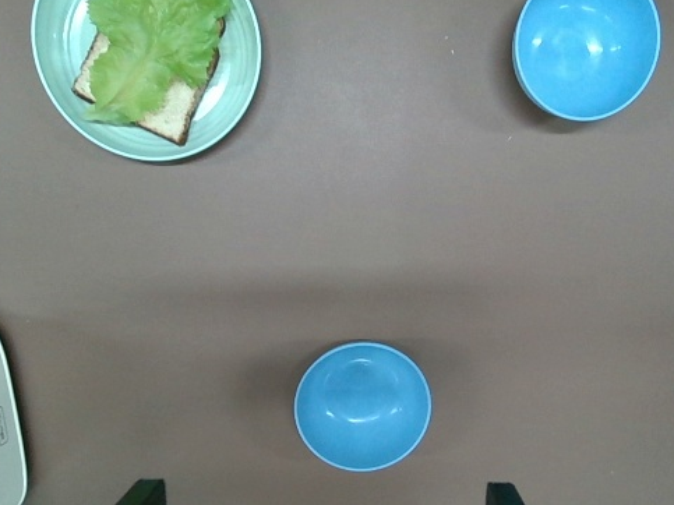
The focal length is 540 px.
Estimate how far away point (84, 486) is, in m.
0.590
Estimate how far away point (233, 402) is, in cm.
58.1
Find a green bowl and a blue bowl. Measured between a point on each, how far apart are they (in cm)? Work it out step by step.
Green bowl: pixel (62, 31), depth ≈ 48.8 cm
Blue bowl: pixel (586, 38), depth ≈ 52.3 cm
Offset across the image ≈ 49.2 cm
Depth offset = 52.3 − 48.8 = 3.5 cm
Straight-line distance = √(offset across the image² + depth offset²) = √(49.2² + 3.5²) = 49.3 cm
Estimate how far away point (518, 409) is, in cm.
60.3
